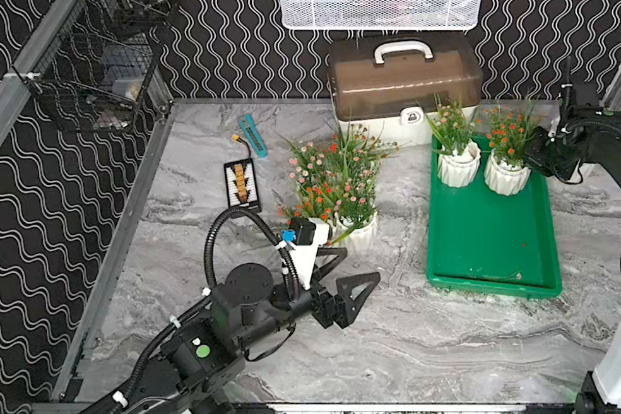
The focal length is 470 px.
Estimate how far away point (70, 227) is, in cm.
87.4
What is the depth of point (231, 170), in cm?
107.1
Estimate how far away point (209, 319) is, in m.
0.61
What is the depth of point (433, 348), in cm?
85.0
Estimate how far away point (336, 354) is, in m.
0.84
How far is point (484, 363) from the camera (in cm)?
83.0
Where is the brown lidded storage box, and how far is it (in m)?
(390, 83), 0.968 m
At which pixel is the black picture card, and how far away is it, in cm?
(244, 197), 102.2 cm
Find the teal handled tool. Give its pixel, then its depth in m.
(260, 144), 1.129 m
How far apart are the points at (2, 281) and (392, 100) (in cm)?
77.3
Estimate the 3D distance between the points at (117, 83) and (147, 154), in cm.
36.8
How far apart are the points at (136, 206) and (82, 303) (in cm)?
22.8
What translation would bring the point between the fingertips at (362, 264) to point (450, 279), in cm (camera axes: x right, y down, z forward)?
16.1, 6.3, 14.9
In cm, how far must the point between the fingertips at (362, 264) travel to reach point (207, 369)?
25.8
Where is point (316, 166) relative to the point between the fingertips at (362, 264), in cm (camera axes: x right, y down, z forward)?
-9.0, -14.2, 19.6
